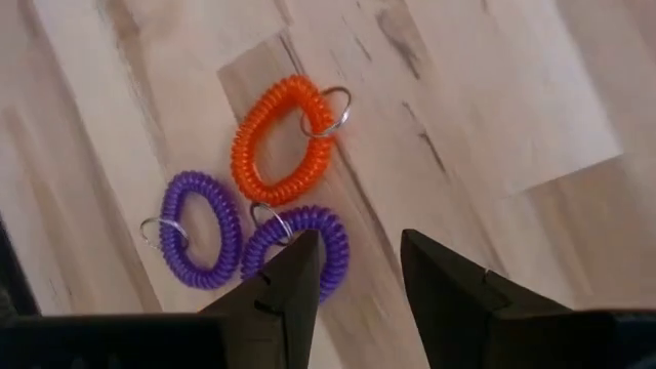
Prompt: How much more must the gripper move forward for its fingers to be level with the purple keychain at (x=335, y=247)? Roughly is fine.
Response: 3 centimeters

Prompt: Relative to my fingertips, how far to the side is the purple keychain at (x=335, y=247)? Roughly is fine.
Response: Left by 1 centimeter

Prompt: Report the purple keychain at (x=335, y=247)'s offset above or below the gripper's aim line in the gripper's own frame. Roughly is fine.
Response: Down by 2 centimeters

